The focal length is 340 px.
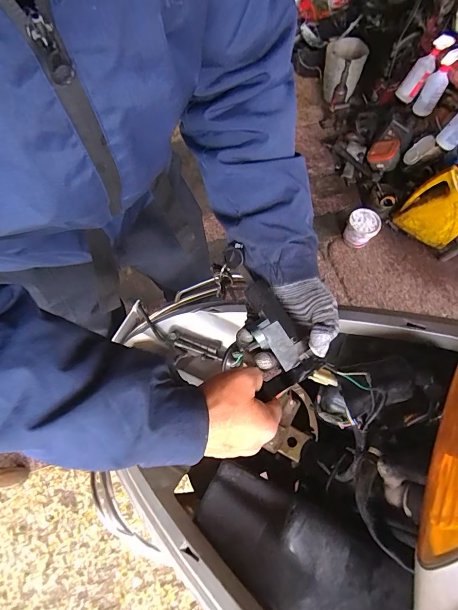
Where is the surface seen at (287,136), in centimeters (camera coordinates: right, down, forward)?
(6.0, -17.5, 35.2)

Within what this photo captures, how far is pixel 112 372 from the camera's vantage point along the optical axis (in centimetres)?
26.1

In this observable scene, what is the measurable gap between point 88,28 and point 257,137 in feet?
0.674

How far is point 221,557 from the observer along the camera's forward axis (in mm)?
405

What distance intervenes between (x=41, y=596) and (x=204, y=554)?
93.7 cm

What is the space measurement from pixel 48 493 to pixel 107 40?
1268 mm

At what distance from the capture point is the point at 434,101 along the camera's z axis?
1279 mm

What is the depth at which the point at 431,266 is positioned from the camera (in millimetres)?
1356

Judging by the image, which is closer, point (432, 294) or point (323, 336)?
point (323, 336)

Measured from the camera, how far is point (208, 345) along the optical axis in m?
0.632

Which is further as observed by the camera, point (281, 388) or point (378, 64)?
point (378, 64)

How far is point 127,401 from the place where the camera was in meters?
0.249

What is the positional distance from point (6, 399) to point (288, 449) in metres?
0.373

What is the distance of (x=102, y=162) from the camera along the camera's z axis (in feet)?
0.696

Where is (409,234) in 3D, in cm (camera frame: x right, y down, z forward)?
(73.3, -28.8, 138.2)

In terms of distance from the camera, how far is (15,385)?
225mm

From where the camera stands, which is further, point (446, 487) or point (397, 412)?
point (397, 412)

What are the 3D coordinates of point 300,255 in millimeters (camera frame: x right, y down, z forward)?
(79, -55, 376)

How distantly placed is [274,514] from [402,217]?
4.204 ft

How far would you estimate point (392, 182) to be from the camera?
59.32 inches

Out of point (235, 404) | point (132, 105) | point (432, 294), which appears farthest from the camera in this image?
point (432, 294)

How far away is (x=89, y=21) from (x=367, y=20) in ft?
6.586

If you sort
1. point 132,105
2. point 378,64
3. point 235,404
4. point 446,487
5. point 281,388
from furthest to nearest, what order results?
point 378,64
point 281,388
point 235,404
point 132,105
point 446,487
